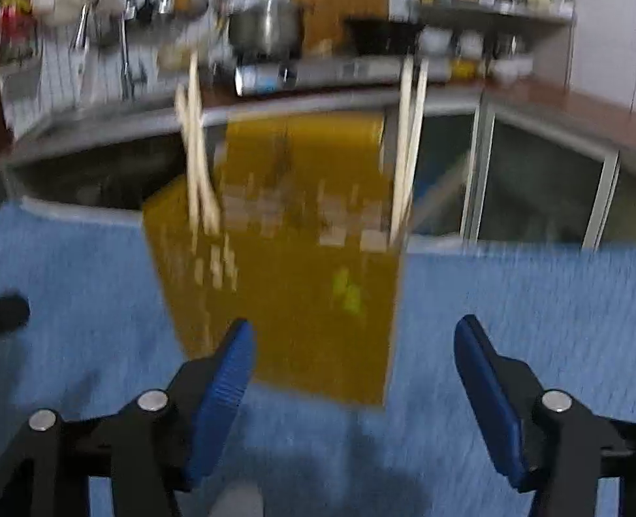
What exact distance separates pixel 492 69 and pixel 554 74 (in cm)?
33.0

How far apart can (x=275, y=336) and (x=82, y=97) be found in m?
1.41

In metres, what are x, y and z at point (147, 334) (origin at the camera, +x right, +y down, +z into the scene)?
(-0.144, 0.067, 0.316)

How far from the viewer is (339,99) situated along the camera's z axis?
1026 mm

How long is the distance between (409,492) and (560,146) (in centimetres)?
107.5

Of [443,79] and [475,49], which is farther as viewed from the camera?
[475,49]

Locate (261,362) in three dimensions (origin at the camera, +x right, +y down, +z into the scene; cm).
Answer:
(-3.8, 6.9, 25.8)

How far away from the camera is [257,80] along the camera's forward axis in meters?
1.00

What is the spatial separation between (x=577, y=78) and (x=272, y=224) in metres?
1.67

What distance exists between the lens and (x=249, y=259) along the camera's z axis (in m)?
0.21

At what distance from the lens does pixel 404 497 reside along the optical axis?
200 mm

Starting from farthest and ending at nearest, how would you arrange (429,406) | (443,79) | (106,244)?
(443,79) > (106,244) > (429,406)

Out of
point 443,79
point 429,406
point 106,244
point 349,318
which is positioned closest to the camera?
point 349,318

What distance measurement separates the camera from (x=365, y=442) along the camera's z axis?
234mm

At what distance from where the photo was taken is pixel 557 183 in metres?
1.01

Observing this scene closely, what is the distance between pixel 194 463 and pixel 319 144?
0.21 metres

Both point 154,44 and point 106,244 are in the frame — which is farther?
point 154,44

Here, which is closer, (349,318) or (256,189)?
(349,318)

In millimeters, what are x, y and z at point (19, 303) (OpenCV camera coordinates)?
(-142, 25, 151)

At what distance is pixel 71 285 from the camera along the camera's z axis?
0.37 metres

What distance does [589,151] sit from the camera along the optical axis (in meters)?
0.84

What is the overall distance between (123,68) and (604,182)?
1523mm

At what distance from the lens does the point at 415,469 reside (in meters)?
0.21
